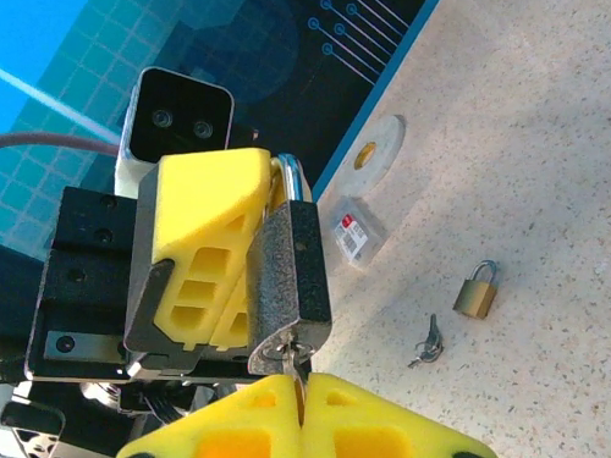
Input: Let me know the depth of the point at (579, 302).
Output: 27.2 centimetres
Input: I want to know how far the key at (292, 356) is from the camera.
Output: 10.0 centimetres
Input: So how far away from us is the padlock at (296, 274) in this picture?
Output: 9.5 centimetres
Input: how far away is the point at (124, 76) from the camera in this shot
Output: 66.1 centimetres
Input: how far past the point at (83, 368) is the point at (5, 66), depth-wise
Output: 45.2 centimetres
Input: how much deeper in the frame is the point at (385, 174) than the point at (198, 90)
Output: 35.3 centimetres
